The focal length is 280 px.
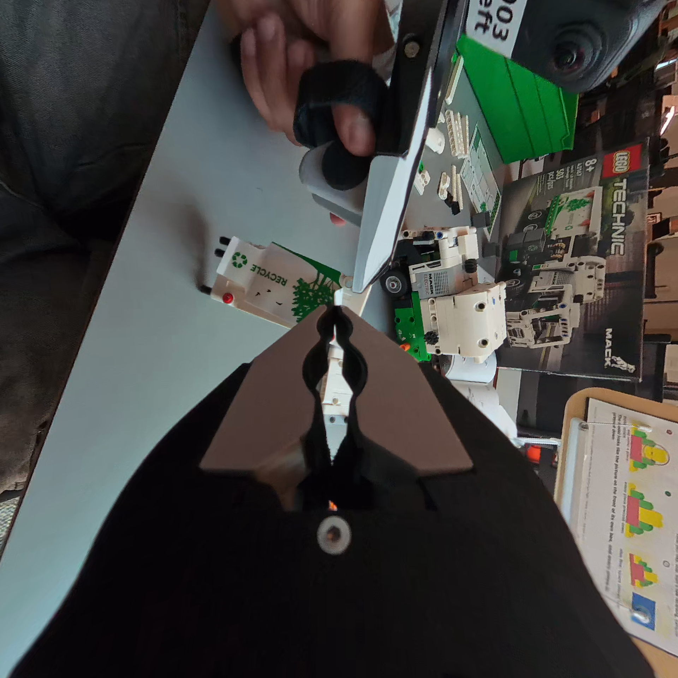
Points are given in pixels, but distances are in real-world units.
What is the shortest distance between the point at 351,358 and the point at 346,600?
6.8 cm

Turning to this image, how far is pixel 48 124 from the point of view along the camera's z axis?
240mm

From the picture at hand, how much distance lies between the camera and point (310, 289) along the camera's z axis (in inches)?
6.26

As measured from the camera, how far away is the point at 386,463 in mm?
67

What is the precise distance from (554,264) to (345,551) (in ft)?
1.87

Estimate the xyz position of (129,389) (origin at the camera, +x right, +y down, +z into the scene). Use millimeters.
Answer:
(-112, 27, 151)

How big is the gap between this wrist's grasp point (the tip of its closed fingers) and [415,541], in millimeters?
116

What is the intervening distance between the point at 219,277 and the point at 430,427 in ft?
0.46

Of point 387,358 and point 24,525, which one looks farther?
point 24,525

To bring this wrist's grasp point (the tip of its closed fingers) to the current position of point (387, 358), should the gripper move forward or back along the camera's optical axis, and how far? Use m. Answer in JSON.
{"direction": "back", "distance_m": 0.055}

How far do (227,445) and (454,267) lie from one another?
0.787 feet

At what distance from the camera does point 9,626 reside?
0.405 feet

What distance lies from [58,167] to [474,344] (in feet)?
1.34

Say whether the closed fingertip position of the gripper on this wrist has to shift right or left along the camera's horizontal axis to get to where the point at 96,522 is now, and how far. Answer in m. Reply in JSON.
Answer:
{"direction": "left", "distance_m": 0.121}

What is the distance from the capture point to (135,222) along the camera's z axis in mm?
151

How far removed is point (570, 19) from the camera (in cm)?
13.0

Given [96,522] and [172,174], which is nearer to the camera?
[96,522]

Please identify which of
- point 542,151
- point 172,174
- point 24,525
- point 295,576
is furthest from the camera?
point 542,151

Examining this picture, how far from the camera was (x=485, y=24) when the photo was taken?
153 millimetres

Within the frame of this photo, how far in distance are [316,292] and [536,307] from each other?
1.536 feet

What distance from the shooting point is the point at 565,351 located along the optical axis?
440 mm

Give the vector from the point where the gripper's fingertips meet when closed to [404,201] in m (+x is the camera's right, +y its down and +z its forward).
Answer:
(0.037, -0.060, 0.004)

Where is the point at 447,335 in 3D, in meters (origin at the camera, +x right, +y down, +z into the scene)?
(0.100, -0.003, 0.262)

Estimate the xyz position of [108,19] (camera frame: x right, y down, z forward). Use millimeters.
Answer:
(-186, -257, 229)

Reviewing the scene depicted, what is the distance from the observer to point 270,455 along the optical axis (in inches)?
2.63

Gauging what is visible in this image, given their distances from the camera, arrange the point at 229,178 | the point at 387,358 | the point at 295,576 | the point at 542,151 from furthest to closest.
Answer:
1. the point at 542,151
2. the point at 229,178
3. the point at 387,358
4. the point at 295,576

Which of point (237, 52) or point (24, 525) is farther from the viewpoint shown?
point (237, 52)
